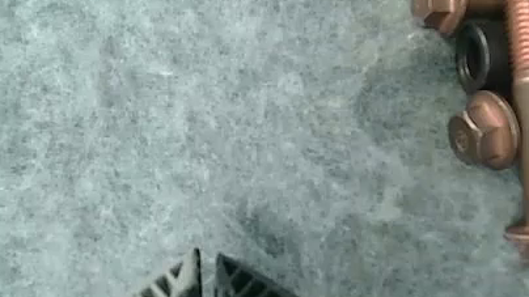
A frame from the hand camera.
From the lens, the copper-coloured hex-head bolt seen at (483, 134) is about 0.130 m away.
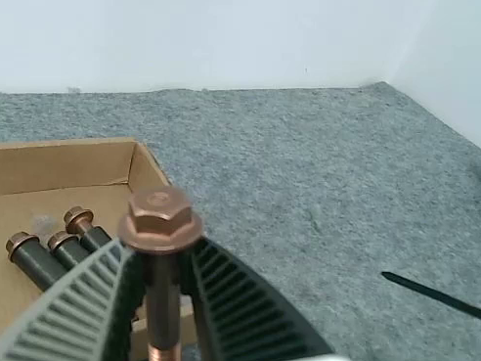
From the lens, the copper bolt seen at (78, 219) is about 0.300 m away.
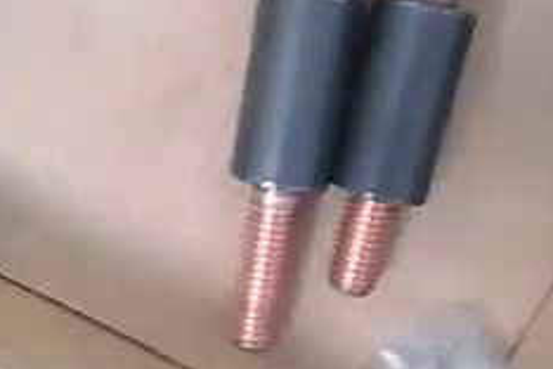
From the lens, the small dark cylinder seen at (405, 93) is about 0.186 m away.
